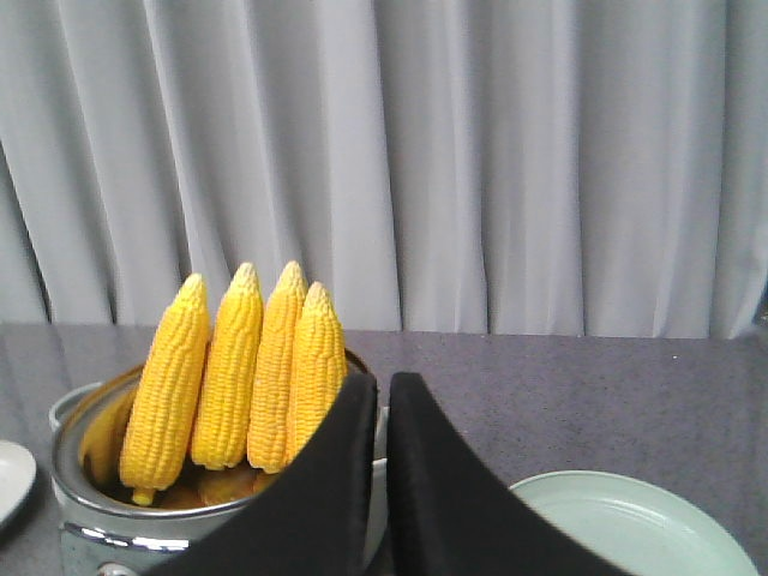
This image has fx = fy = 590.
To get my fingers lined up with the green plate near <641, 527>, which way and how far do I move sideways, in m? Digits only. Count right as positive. 0.207
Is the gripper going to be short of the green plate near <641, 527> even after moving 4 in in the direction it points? Yes.
